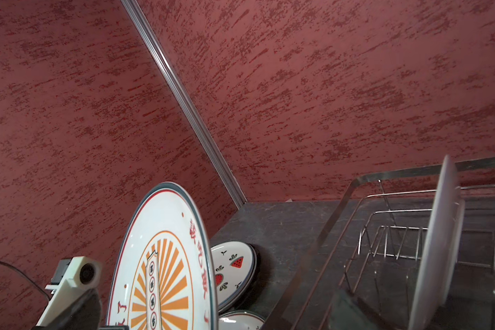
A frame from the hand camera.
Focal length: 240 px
<question>After flipping this image so left swaps with right, is the round white ceramic sunburst plate near (164, 293) on the left or right?</question>
<answer>Right</answer>
<question>Looking at a transparency of this image from its reverse side, is the round white ceramic sunburst plate near (164, 293) to the right or left?</question>
<answer>Right</answer>
